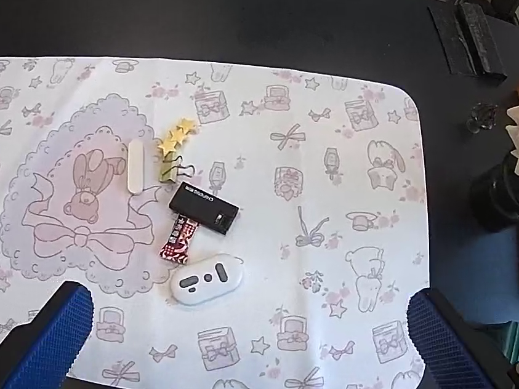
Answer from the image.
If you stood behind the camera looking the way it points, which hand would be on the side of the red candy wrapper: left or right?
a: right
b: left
b
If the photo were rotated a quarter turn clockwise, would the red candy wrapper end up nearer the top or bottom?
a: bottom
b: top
b
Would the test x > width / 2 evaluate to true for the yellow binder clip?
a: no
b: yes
a
